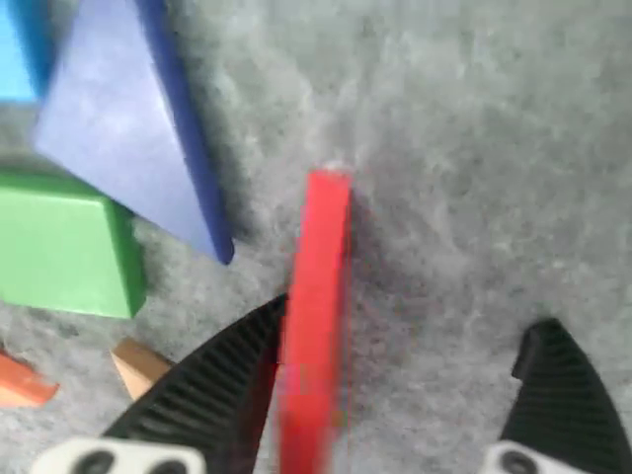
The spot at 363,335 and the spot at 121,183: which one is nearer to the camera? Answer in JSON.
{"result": "spot at 121,183"}
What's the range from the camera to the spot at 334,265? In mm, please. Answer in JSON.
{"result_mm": 86}
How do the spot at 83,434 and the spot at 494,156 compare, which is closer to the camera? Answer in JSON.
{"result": "spot at 494,156"}
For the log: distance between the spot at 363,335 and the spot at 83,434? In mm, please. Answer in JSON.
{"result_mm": 112}
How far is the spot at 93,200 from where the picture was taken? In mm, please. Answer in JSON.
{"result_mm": 97}
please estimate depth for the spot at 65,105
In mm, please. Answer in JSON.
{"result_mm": 86}
